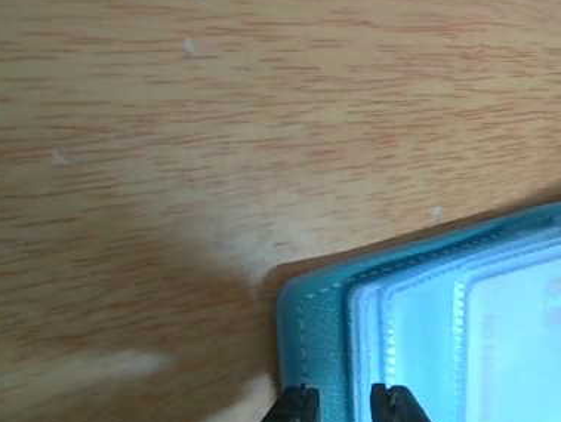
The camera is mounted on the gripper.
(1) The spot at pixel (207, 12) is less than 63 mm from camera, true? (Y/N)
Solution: N.
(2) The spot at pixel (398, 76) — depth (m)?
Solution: 0.105 m.
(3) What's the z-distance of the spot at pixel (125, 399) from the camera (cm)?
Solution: 9.3 cm.
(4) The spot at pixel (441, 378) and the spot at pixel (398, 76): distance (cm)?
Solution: 6.0 cm.
